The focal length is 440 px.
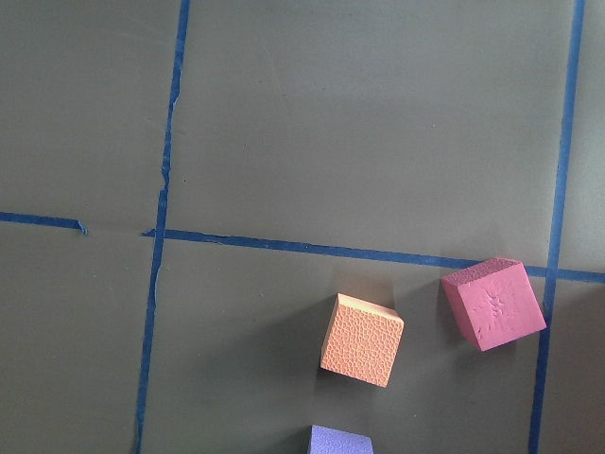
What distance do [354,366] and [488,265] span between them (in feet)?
0.525

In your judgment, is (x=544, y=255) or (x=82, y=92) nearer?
(x=544, y=255)

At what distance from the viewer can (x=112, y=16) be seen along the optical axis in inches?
18.20

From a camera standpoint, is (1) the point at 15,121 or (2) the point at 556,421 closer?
(2) the point at 556,421

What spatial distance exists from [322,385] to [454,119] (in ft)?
0.987

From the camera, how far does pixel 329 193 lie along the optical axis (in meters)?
0.448

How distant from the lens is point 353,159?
1.466ft

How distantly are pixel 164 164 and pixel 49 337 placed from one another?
222mm

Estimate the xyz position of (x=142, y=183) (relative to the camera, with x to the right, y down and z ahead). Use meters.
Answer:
(-0.170, -0.044, 0.460)

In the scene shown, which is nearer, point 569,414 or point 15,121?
point 569,414

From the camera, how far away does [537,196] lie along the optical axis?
0.436 meters

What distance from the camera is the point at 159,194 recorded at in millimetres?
458

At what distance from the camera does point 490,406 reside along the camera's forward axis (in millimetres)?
437

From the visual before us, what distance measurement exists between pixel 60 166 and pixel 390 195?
35.0 cm

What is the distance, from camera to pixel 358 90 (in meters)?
0.447

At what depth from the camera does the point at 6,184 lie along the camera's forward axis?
1.538 ft

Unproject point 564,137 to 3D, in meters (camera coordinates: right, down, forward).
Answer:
(0.260, -0.088, 0.434)

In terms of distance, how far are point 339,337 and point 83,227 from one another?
11.49 inches

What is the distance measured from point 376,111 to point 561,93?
0.600ft

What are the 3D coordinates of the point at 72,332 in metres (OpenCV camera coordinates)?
(-0.246, 0.113, 0.463)

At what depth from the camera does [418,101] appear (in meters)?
0.443
